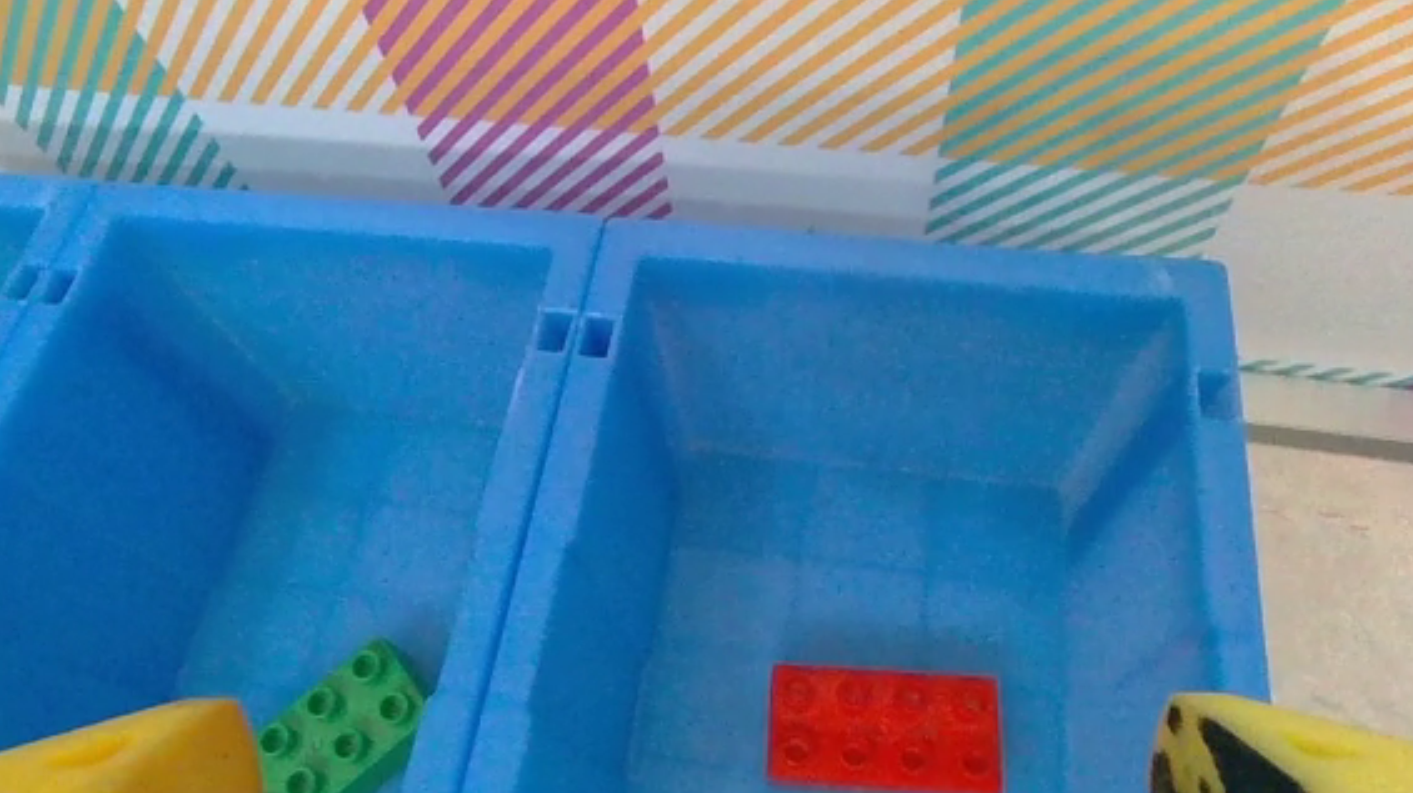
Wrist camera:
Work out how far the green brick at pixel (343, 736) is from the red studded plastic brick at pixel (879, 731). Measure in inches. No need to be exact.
The estimated distance from the red studded plastic brick at pixel (879, 731) to the green brick at pixel (343, 736) is 6 inches.
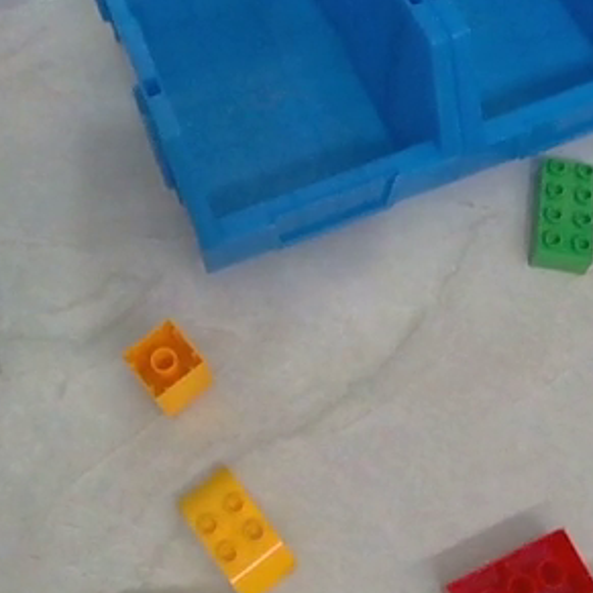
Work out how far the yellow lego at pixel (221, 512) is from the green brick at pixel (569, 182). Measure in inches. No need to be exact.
The estimated distance from the green brick at pixel (569, 182) to the yellow lego at pixel (221, 512) is 11 inches.
